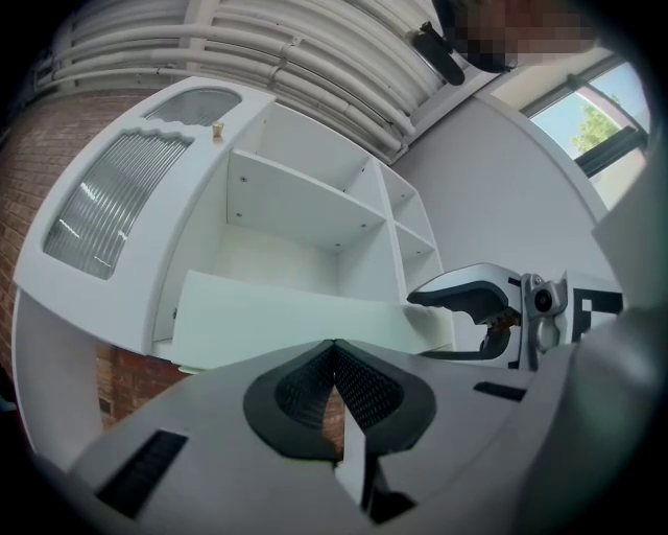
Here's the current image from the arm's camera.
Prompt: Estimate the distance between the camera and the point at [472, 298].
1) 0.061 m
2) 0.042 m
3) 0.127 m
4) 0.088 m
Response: 3

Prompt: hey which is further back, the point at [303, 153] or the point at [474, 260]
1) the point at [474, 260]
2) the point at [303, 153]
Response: 1

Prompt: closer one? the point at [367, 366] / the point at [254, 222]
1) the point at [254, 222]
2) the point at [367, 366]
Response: 2

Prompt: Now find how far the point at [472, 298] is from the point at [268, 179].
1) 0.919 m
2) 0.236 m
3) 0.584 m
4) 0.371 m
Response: 4

